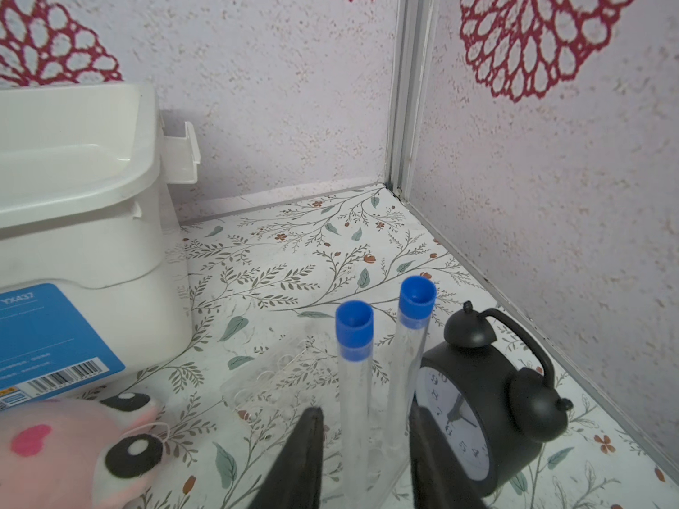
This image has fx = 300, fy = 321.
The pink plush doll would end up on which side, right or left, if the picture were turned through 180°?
Right
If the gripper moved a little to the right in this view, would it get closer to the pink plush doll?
No
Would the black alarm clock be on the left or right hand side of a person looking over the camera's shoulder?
Right
